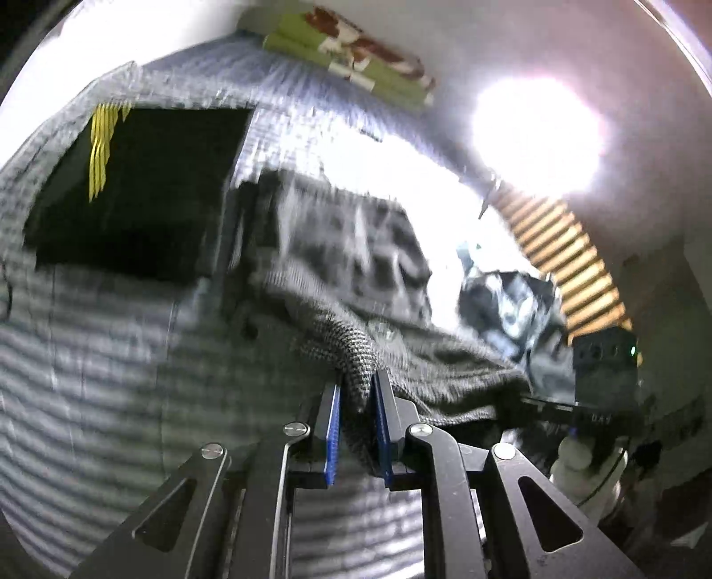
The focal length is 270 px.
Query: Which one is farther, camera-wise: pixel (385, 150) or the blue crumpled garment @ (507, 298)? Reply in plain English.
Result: The more distant is pixel (385, 150).
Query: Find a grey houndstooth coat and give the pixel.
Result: (356, 263)
